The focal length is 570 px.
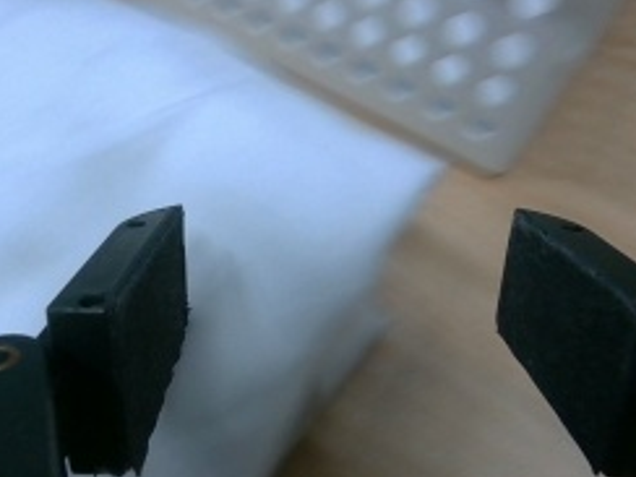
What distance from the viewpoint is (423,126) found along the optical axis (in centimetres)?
20.7

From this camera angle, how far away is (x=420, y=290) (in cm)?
17.8

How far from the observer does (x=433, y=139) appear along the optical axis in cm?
20.8

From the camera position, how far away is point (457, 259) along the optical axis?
0.184 metres

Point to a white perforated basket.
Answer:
(415, 56)

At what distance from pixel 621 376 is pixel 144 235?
65 mm

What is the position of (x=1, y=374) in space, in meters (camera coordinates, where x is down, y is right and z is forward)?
(0.015, -0.034, 0.060)

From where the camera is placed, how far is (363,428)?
0.155 m

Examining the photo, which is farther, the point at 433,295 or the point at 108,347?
the point at 433,295

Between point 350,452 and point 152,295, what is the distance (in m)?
0.094

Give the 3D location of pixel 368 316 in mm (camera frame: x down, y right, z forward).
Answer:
(24, 15, 173)

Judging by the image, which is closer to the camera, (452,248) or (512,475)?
(512,475)

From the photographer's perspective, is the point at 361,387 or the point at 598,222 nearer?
the point at 361,387

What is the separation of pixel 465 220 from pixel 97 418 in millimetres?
148

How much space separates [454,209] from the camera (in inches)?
7.65

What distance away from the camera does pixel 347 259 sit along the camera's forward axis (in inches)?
6.41

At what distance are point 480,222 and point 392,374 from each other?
62mm

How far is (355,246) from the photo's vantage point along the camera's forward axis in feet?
0.540
